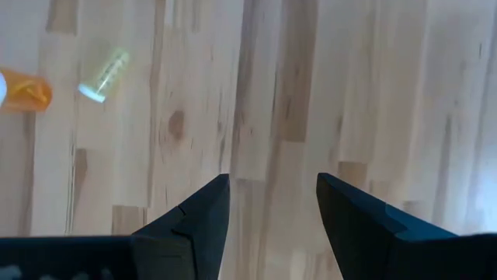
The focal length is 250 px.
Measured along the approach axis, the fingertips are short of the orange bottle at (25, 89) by 15 cm.
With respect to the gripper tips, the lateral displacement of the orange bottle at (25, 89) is 23 cm left.
